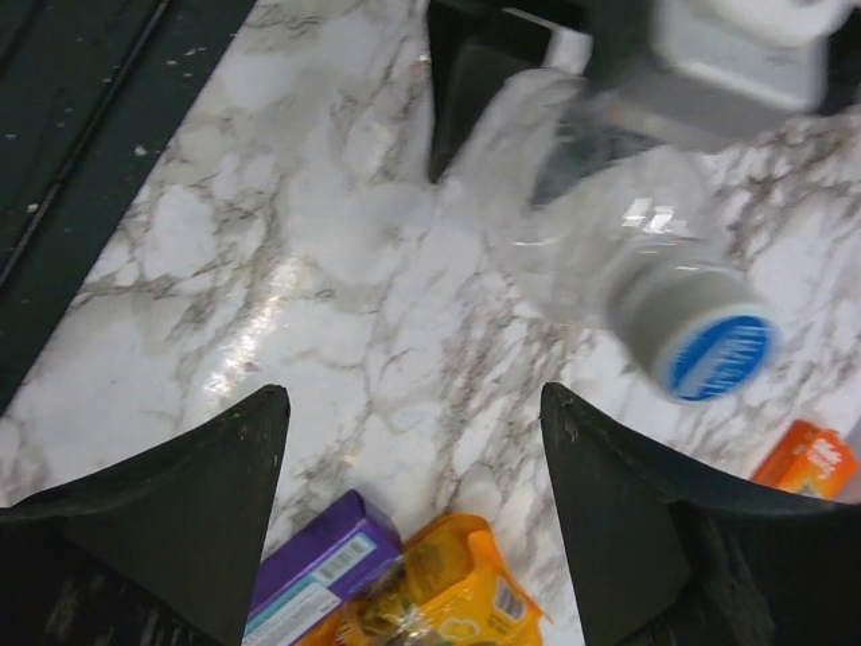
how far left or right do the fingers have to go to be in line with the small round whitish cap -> I need to move sideways to line up with the small round whitish cap, and the move is 0.057 m to the right.
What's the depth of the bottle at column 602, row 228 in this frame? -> The camera sees the bottle at column 602, row 228 at a depth of 0.133 m.
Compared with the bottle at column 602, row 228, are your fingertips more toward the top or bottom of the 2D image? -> The fingertips are nearer the bottom of the 2D image than the bottle at column 602, row 228.
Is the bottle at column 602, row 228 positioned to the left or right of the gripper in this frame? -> Aligning the TCP with the bottle at column 602, row 228 requires a shift to the right.
